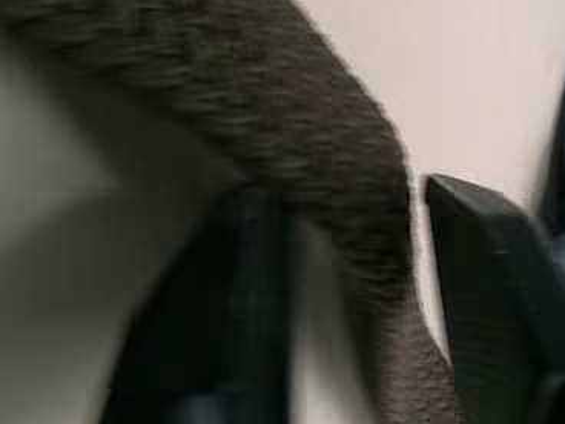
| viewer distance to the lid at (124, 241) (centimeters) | Not in view. |
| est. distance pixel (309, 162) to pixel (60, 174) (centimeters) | 3.1 |
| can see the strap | Yes. |
